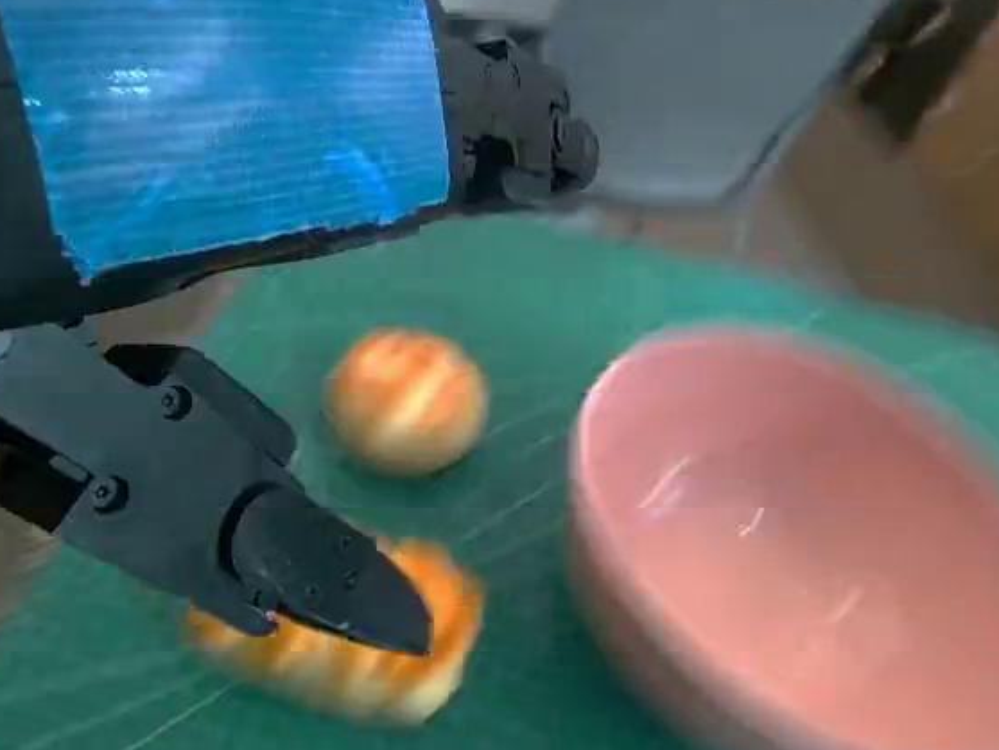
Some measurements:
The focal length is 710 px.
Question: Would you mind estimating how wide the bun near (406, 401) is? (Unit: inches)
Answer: 3.2 in

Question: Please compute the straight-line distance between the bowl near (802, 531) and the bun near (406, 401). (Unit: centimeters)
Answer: 20.3 cm

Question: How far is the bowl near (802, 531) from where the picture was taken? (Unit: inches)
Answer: 13.4 in

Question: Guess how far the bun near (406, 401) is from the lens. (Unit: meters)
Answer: 0.330 m

